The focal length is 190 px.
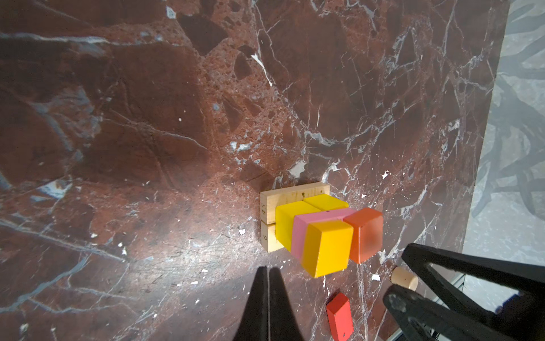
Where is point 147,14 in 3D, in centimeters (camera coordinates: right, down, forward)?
(-7.6, -8.9, 11.8)

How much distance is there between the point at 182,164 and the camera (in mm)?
141

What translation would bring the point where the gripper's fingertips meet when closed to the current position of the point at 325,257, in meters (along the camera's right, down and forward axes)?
(0.036, 0.002, 0.029)

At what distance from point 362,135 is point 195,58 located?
0.198 meters

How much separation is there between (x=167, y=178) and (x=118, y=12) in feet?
0.314

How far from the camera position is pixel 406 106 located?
10.84 inches

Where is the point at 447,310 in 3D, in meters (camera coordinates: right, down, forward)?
(0.091, 0.068, 0.098)

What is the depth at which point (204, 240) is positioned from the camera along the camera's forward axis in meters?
0.159

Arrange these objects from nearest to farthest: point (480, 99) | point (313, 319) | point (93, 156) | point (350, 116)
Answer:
point (93, 156) < point (350, 116) < point (313, 319) < point (480, 99)

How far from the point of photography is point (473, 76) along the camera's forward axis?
0.374 m

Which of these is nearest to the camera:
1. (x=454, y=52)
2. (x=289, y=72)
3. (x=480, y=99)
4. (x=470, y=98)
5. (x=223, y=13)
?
(x=223, y=13)

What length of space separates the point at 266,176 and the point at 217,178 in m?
0.045

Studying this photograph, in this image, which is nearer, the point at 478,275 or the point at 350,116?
the point at 478,275

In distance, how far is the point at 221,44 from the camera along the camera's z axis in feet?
0.463

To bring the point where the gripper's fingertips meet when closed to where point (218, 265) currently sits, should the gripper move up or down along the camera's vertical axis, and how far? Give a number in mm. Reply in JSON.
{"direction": "down", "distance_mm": 27}

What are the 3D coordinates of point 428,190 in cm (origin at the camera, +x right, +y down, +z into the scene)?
(29.0, 3.6, 35.4)

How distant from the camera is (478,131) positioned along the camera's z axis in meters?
0.435

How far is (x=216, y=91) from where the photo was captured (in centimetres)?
14.5

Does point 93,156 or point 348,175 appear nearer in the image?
point 93,156

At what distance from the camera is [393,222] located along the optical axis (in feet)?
1.011

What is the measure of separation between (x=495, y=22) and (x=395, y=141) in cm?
38.0

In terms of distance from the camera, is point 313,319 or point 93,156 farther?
point 313,319

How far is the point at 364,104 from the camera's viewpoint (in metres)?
0.229

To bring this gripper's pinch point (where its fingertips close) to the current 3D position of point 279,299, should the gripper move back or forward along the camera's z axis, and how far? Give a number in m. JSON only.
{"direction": "back", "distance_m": 0.022}

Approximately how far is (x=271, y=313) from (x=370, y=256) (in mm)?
112

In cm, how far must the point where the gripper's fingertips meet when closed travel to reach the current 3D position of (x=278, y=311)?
2.8

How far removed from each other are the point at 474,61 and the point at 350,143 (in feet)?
1.201
